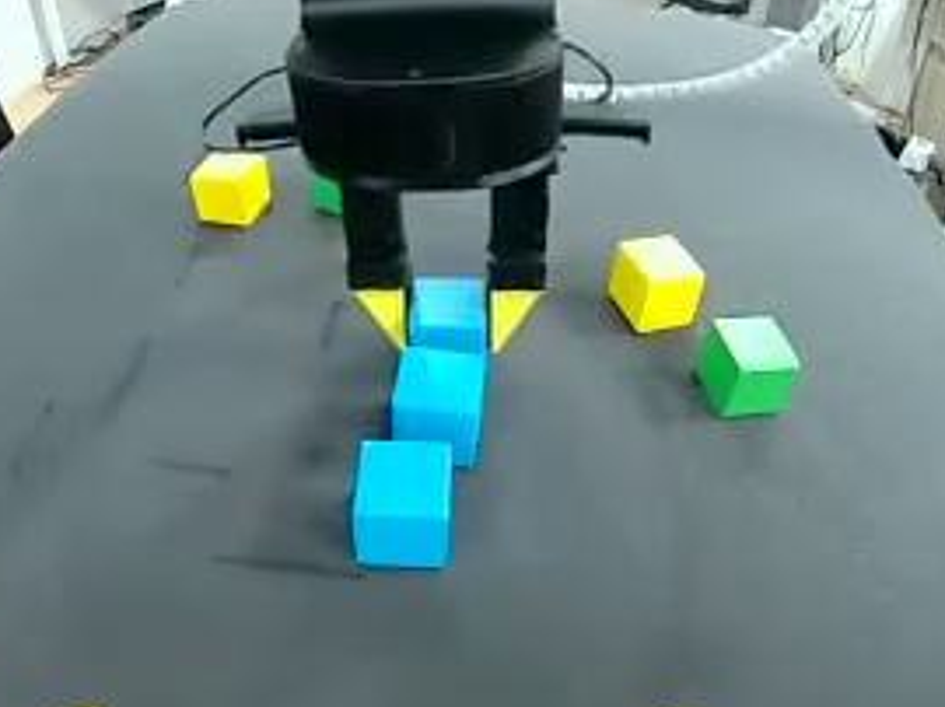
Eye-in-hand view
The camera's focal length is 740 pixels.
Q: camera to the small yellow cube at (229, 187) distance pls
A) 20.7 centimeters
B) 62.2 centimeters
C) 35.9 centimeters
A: C) 35.9 centimeters
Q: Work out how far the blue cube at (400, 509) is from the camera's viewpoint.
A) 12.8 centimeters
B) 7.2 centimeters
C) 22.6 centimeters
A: C) 22.6 centimeters
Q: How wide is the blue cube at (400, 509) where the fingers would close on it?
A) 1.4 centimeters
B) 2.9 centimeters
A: B) 2.9 centimeters
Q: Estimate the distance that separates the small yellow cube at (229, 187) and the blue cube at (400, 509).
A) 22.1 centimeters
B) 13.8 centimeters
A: A) 22.1 centimeters
